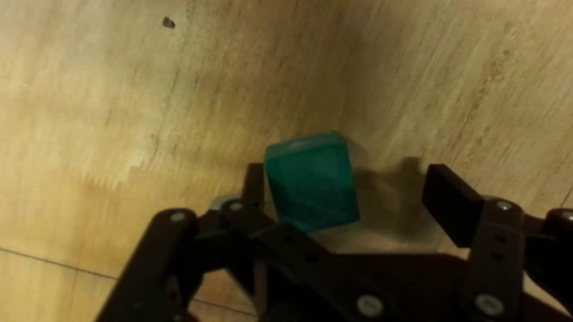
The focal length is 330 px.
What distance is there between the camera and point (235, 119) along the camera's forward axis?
6.75 inches

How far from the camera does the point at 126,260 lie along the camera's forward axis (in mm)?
189

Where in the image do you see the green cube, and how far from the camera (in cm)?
(311,183), 14.9 cm

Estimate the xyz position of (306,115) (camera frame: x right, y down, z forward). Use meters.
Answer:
(0.010, -0.025, 0.171)

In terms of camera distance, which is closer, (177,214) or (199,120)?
(177,214)

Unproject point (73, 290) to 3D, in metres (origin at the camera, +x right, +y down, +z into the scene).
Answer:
(-0.126, 0.075, 0.193)

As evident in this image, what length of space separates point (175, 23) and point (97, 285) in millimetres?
154

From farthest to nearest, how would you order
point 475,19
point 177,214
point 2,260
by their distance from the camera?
point 2,260
point 475,19
point 177,214

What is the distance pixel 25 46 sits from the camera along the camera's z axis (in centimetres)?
16.5

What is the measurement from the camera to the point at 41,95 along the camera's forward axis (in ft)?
0.559

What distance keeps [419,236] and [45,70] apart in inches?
8.56

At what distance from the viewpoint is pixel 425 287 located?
0.084m

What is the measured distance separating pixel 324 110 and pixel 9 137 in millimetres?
167

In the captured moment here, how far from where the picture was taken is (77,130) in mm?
174

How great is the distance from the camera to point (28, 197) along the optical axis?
7.13 inches

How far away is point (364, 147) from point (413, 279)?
3.79 inches

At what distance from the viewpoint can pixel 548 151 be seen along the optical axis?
176 millimetres
